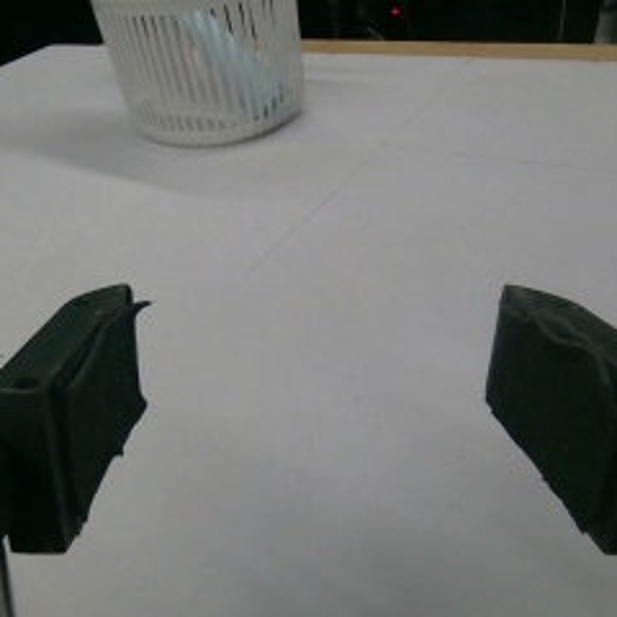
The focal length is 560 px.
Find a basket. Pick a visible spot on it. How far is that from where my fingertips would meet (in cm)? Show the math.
Where the fingertips would meet: pixel (312, 351), depth ≈ 11.2 cm
Basket: pixel (201, 70), depth ≈ 31.7 cm
Ahead = object depth - fingertip depth = 31.7 - 11.2 = 20.5 cm
Right of the fingertips ≈ -4.6 cm
Down from the fingertips ≈ -14.5 cm
Total distance = sqrt(ahead^2 + right^2 + down^2) = sqrt(20.5^2 + (-4.6)^2 + (-14.5)^2) = 25.5 cm
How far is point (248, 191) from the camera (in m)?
0.303
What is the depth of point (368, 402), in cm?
18.2
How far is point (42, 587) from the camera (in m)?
0.151
